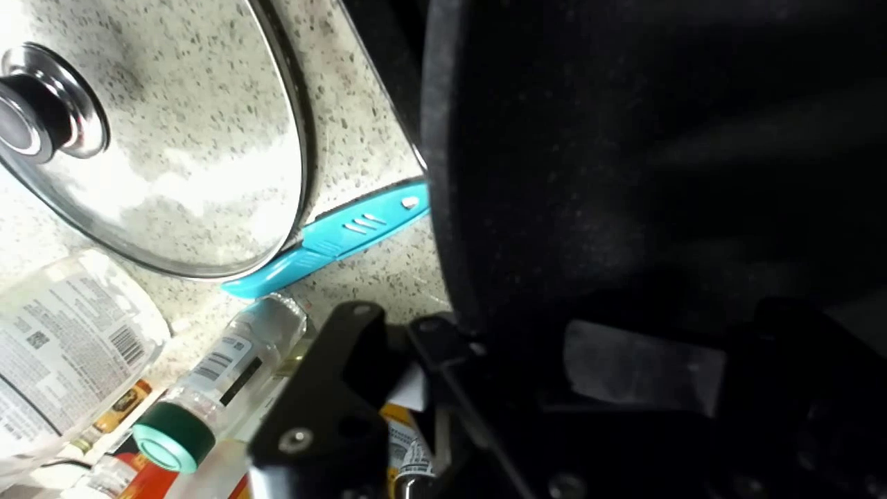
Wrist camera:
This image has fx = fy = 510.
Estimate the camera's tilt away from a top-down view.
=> Around 40°.
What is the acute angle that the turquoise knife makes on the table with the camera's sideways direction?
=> Around 36°.
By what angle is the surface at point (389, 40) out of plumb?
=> Around 88°.
